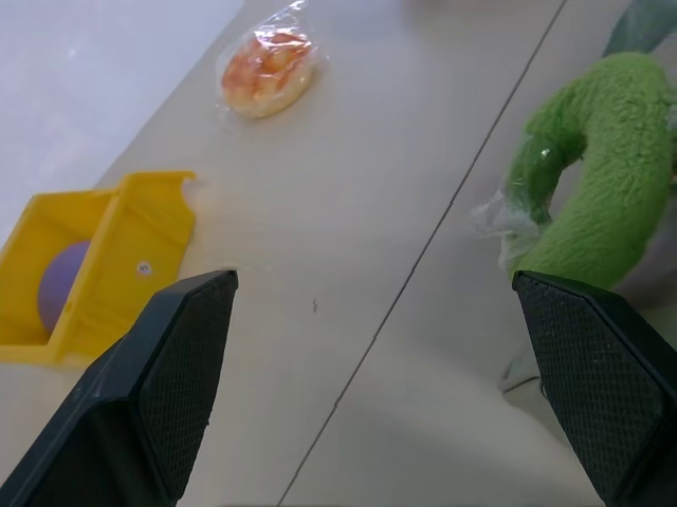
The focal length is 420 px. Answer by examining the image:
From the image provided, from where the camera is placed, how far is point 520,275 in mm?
100

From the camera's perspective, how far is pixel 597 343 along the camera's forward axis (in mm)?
71

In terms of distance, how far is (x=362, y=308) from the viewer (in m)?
0.25

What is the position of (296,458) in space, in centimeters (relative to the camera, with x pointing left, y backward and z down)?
(2.2, -22.5, 11.1)

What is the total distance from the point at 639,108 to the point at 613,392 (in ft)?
0.24

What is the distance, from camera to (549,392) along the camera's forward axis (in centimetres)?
8.5

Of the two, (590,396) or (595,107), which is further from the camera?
(595,107)

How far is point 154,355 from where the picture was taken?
0.204 ft

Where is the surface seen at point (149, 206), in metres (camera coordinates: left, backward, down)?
(0.147, -0.325, -0.038)

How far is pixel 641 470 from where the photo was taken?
0.06 meters

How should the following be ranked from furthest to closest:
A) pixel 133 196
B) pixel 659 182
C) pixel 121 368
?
pixel 133 196
pixel 659 182
pixel 121 368

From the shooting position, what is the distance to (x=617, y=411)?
6.5 cm

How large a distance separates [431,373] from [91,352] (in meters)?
0.22

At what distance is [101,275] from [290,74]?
0.23 metres

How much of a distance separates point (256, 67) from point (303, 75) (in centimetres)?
4.4

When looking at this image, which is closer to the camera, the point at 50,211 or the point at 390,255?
the point at 390,255

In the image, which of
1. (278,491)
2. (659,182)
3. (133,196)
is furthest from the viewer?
(133,196)

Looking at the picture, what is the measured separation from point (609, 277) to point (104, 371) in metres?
0.11

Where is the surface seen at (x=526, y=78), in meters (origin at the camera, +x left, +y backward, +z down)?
(-0.133, -0.292, -0.125)

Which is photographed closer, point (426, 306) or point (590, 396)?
point (590, 396)

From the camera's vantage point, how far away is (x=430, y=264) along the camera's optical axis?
24.9cm

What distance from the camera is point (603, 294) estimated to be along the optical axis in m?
0.07

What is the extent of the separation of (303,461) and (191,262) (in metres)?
0.19
